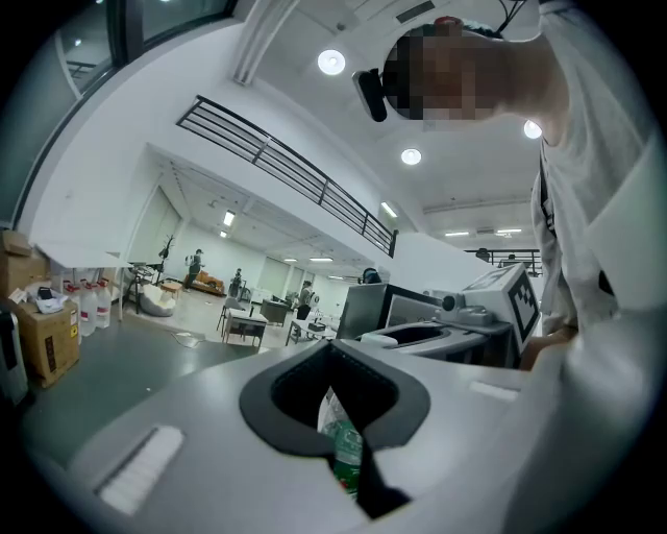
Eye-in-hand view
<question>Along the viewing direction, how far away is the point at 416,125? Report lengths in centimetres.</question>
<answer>312.1cm</answer>
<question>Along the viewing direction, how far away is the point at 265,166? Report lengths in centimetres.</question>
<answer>251.1cm</answer>
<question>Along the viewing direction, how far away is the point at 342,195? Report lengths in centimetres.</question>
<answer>377.4cm</answer>
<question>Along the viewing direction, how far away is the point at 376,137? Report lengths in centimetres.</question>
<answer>388.5cm</answer>
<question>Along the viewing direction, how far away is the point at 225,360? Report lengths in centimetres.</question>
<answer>159.7cm</answer>
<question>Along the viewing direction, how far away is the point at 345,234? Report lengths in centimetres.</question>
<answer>356.2cm</answer>
